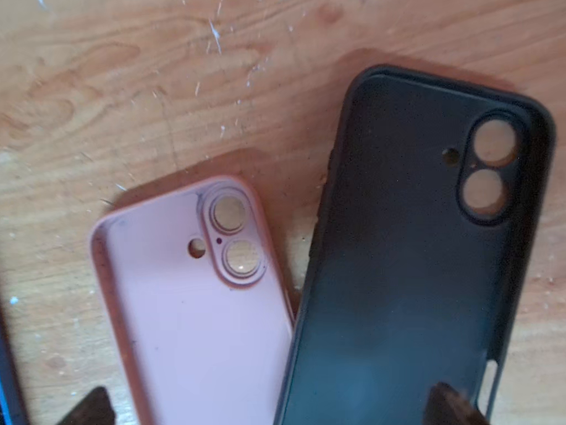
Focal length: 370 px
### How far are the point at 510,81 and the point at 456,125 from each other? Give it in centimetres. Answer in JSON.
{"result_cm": 2.7}

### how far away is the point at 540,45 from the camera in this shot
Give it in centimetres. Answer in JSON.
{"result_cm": 14.0}

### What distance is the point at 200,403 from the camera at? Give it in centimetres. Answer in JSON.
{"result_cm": 16.1}

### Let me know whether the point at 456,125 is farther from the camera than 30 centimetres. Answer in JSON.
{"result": false}

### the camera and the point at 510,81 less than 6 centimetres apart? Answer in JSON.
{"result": false}

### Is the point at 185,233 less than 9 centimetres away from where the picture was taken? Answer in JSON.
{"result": false}

